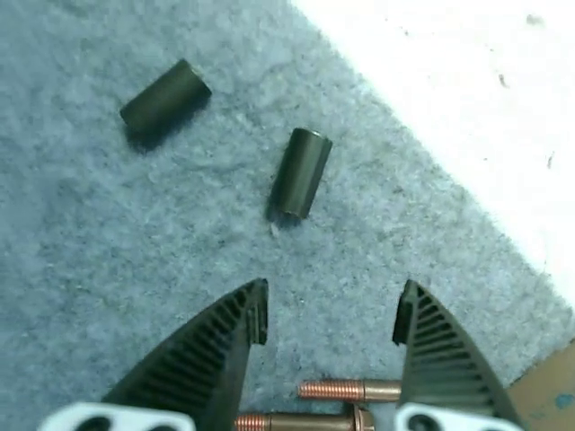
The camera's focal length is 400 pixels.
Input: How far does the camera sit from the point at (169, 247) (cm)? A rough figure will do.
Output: 18 centimeters.
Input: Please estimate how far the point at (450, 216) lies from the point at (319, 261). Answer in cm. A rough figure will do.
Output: 6 centimeters.
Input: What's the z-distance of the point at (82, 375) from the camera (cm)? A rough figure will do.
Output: 18 centimeters.
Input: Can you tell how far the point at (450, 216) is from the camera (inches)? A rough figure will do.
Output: 7 inches.
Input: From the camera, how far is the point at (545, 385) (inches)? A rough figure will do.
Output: 7 inches.
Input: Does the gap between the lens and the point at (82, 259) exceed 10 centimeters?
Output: Yes.
